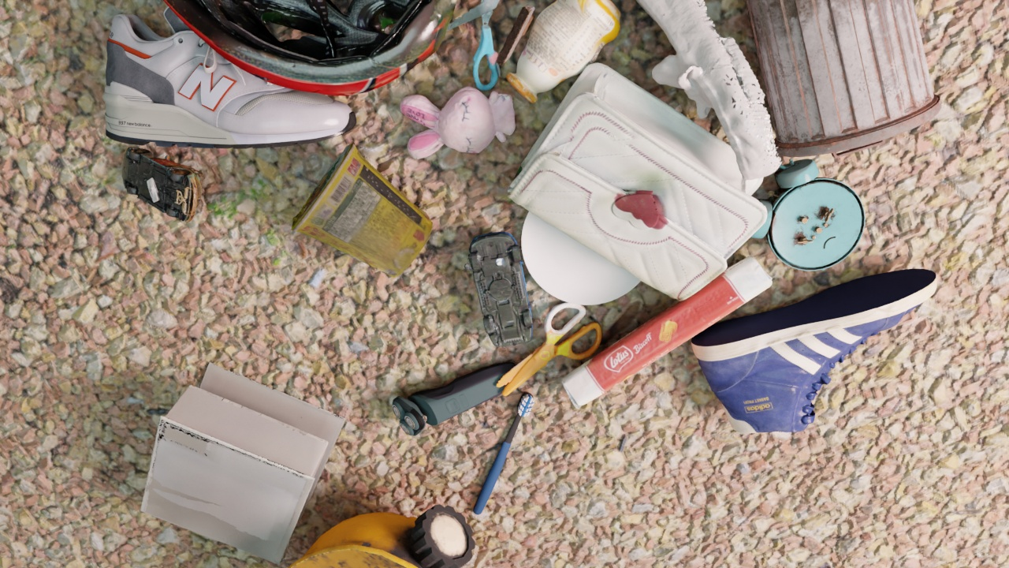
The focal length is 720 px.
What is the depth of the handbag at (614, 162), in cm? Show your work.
Opposite edges: (547, 124), (738, 248)
Physical span across the line of sight: about 20.5 cm
Apparent span = sqrt((738 - 547)^2 + (248 - 124)^2) = 228 px
Depth = focal length * physical span / apparent span = 720 * 20.5 / 228 = 64.7 cm
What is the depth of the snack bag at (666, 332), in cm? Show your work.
Opposite edges: (567, 395), (763, 268)
Physical span across the line of sight: about 23.3 cm
Apparent span = sqrt((763 - 567)^2 + (395 - 268)^2) = 234 px
Depth = focal length * physical span / apparent span = 720 * 23.3 / 234 = 71.7 cm
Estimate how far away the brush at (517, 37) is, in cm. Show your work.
Opposite edges: (531, 6), (502, 61)
Physical span across the line of sight: about 5.2 cm
Apparent span = sqrt((531 - 502)^2 + (61 - 6)^2) = 62 px
Depth = focal length * physical span / apparent span = 720 * 5.2 / 62 = 60.4 cm
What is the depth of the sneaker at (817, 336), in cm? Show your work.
Opposite edges: (699, 365), (936, 289)
Physical span across the line of sight: about 24.6 cm
Apparent span = sqrt((936 - 699)^2 + (365 - 289)^2) = 249 px
Depth = focal length * physical span / apparent span = 720 * 24.6 / 249 = 71.1 cm
